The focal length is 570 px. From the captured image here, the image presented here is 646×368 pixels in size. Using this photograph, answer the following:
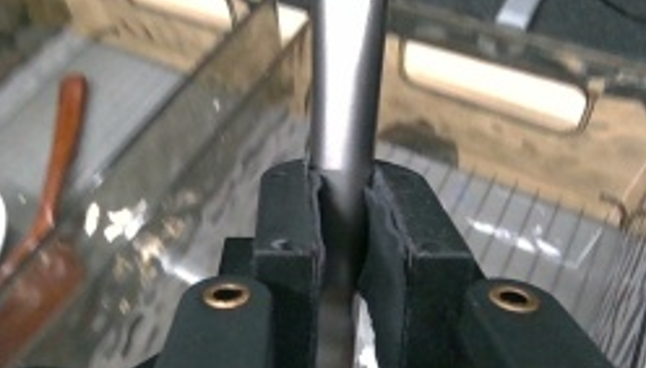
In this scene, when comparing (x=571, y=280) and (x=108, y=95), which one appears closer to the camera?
(x=571, y=280)

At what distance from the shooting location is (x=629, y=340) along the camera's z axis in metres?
0.172

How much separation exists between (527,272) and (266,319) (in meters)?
0.213

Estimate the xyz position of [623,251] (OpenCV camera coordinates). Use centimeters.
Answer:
(12.0, 2.7, 23.7)

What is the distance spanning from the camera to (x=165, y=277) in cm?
21.9

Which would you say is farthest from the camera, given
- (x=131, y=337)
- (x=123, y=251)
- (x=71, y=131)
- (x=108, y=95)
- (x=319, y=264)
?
(x=108, y=95)

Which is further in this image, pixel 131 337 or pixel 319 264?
pixel 131 337

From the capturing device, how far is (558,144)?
25.9 cm

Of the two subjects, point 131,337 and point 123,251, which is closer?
point 123,251

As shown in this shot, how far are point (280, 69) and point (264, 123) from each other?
0.024 meters

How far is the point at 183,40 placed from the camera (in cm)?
33.0

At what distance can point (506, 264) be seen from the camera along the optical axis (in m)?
0.256

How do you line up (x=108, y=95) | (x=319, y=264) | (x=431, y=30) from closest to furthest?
(x=319, y=264)
(x=431, y=30)
(x=108, y=95)

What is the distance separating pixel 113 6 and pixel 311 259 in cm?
32.3

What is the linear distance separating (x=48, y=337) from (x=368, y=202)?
0.130 metres

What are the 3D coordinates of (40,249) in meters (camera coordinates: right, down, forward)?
(-0.097, 0.022, 0.188)

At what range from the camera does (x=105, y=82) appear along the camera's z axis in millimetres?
340

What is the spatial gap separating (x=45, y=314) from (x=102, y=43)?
0.218 m

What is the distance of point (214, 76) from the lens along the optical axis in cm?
24.4

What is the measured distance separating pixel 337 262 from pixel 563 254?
0.195 m

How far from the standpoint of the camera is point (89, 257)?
8.38 inches

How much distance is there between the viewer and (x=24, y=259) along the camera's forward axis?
185 mm

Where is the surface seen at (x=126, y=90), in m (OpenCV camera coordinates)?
(-0.120, -0.057, 0.334)
